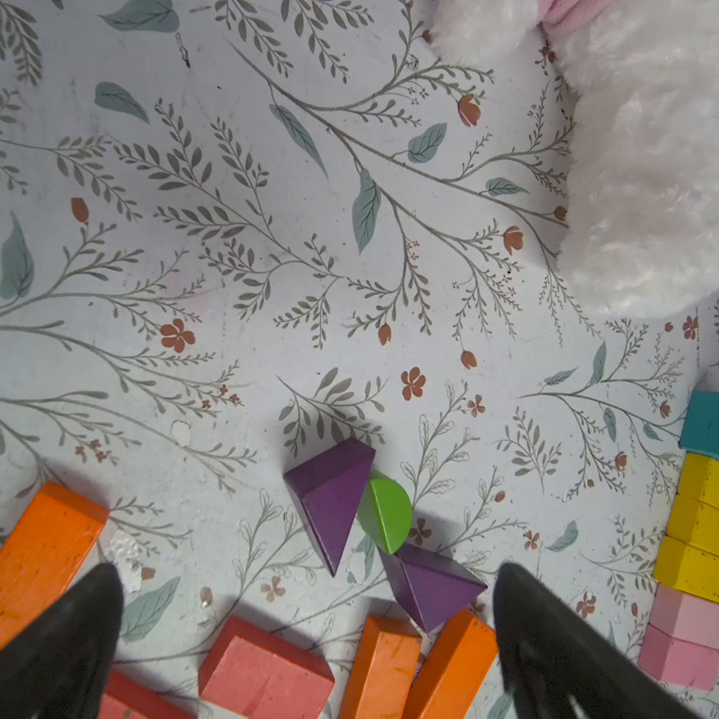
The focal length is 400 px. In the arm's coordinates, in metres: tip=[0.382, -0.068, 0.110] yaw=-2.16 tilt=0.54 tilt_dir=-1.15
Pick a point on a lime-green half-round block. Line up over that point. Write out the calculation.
Lime-green half-round block: pixel (383, 510)
Where the gripper would land: (249, 465)
Error right in the picture ≈ 0.060 m
Error up in the picture ≈ -0.020 m
Picture right, in the arm's axes = (cos(yaw), sin(yaw)) = (cos(-2.16), sin(-2.16)) = (-0.556, -0.831)
Picture up, in the arm's axes = (-sin(yaw), cos(yaw)) = (0.831, -0.556)
Move = error right · picture right + error up · picture up = 0.060 · (-0.556, -0.831) + (-0.020) · (0.831, -0.556) = (-0.050, -0.039) m
Target = tip + move = (0.382, -0.068) + (-0.050, -0.039) = (0.332, -0.107) m
Distance to move = √((-0.050)² + (-0.039)²) = 0.063 m
Lined up before moving (within 0.02 m)? 0.063 ≥ 0.02, so no
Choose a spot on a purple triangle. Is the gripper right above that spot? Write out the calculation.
Purple triangle: pixel (327, 483)
Where the gripper would land: (249, 465)
Error right in the picture ≈ 0.033 m
Error up in the picture ≈ -0.006 m
Picture right, in the arm's axes = (cos(yaw), sin(yaw)) = (cos(-2.16), sin(-2.16)) = (-0.556, -0.831)
Picture up, in the arm's axes = (-sin(yaw), cos(yaw)) = (0.831, -0.556)
Move = error right · picture right + error up · picture up = 0.033 · (-0.556, -0.831) + (-0.006) · (0.831, -0.556) = (-0.023, -0.024) m
Target = tip + move = (0.382, -0.068) + (-0.023, -0.024) = (0.359, -0.092) m
Distance to move = √((-0.023)² + (-0.024)²) = 0.033 m
Lined up (within 0.02 m)? 0.033 ≥ 0.02, so no
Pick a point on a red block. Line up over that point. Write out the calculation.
Red block: pixel (259, 677)
Where the gripper would land: (249, 465)
Error right in the picture ≈ 0.003 m
Error up in the picture ≈ -0.091 m
Picture right, in the arm's axes = (cos(yaw), sin(yaw)) = (cos(-2.16), sin(-2.16)) = (-0.556, -0.831)
Picture up, in the arm's axes = (-sin(yaw), cos(yaw)) = (0.831, -0.556)
Move = error right · picture right + error up · picture up = 0.003 · (-0.556, -0.831) + (-0.091) · (0.831, -0.556) = (-0.077, 0.048) m
Target = tip + move = (0.382, -0.068) + (-0.077, 0.048) = (0.305, -0.020) m
Distance to move = √((-0.077)² + 0.048²) = 0.091 m
Lined up before moving (within 0.02 m)? 0.091 ≥ 0.02, so no
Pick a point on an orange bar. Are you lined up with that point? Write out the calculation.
Orange bar: pixel (383, 672)
Where the gripper would land: (249, 465)
Error right in the picture ≈ 0.067 m
Error up in the picture ≈ -0.104 m
Picture right, in the arm's axes = (cos(yaw), sin(yaw)) = (cos(-2.16), sin(-2.16)) = (-0.556, -0.831)
Picture up, in the arm's axes = (-sin(yaw), cos(yaw)) = (0.831, -0.556)
Move = error right · picture right + error up · picture up = 0.067 · (-0.556, -0.831) + (-0.104) · (0.831, -0.556) = (-0.124, 0.002) m
Target = tip + move = (0.382, -0.068) + (-0.124, 0.002) = (0.258, -0.066) m
Distance to move = √((-0.124)² + 0.002²) = 0.124 m
Lined up (within 0.02 m)? 0.124 ≥ 0.02, so no
